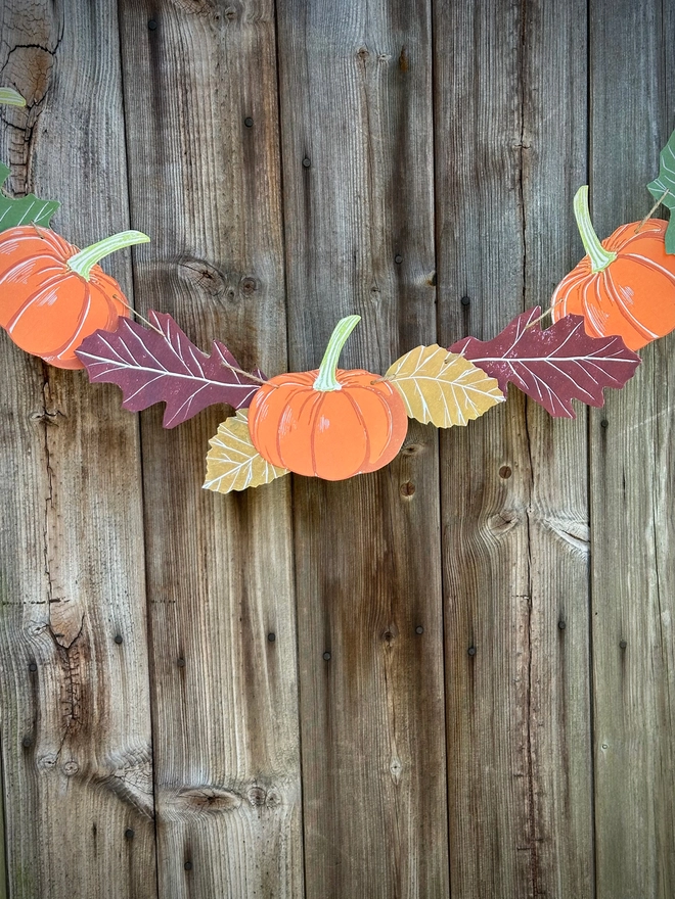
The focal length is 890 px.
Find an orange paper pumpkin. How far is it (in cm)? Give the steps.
Pixel: (328, 418)
Edges: (249, 424), (404, 412)
Size in the image = √((404 − 249)² + (424 − 412)²) = 155 px
Real size ≈ 13.8 cm
Distance = focal length × real size ÷ size in the image = 890 × 13.8 ÷ 155 = 79.2 cm
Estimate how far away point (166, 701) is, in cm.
90.9
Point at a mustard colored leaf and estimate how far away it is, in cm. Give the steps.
Pixel: (443, 386)
Edges: (389, 369), (502, 401)
Size in the image = √((502 − 389)² + (401 − 369)²) = 117 px
Real size ≈ 10.7 cm
Distance = focal length × real size ÷ size in the image = 890 × 10.7 ÷ 117 = 81.4 cm
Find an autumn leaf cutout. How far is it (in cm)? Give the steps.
Pixel: (552, 362)
Edges: (450, 347), (634, 372)
Size in the image = √((634 − 450)² + (372 − 347)²) = 186 px
Real size ≈ 17.0 cm
Distance = focal length × real size ÷ size in the image = 890 × 17.0 ÷ 186 = 81.3 cm
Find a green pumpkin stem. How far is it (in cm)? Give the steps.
Pixel: (589, 233)
Edges: (577, 191), (602, 271)
Size in the image = √((602 − 577)² + (271 − 191)²) = 84 px
Real size ≈ 7.8 cm
Distance = focal length × real size ÷ size in the image = 890 × 7.8 ÷ 84 = 82.6 cm
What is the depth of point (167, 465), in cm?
89.7
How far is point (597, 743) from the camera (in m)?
0.943
